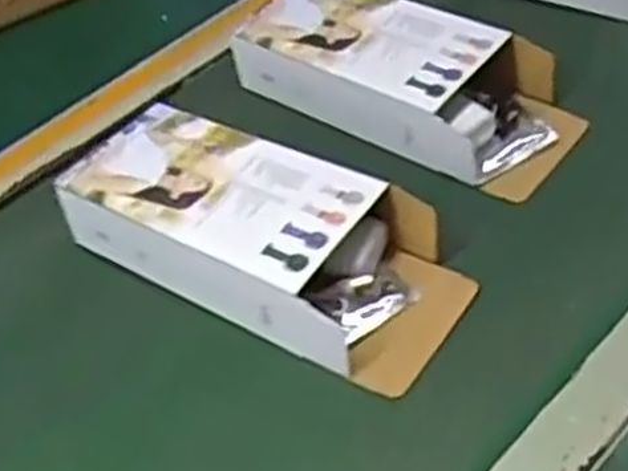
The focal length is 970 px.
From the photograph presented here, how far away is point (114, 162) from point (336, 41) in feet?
0.585

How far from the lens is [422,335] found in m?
0.553

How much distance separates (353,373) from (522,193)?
182mm

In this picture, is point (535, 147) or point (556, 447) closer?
point (556, 447)

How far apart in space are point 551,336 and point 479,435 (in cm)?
8.1

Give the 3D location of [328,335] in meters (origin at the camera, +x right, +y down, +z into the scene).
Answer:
(0.009, 0.056, 0.543)

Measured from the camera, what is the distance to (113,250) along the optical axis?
2.061ft

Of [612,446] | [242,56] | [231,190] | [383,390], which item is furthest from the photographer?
[242,56]

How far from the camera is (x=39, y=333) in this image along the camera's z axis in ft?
2.106

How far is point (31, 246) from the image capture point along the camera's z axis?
2.133ft

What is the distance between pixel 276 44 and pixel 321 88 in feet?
0.157

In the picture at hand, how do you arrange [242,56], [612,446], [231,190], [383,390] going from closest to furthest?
[612,446] < [383,390] < [231,190] < [242,56]

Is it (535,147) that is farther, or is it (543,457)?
(535,147)

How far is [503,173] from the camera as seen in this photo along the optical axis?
0.640m

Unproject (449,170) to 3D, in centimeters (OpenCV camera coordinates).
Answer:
(9.1, -4.4, 64.3)

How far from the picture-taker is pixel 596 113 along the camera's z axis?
0.661m

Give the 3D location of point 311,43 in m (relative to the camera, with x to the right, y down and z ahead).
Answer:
(-0.001, -0.138, 0.693)

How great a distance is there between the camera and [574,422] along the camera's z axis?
49.3cm

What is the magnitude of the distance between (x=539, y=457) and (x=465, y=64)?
28.4 cm

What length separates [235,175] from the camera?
0.603 meters

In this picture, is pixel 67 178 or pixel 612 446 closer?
pixel 612 446

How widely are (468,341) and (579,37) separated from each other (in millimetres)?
254

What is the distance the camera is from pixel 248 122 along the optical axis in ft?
2.480
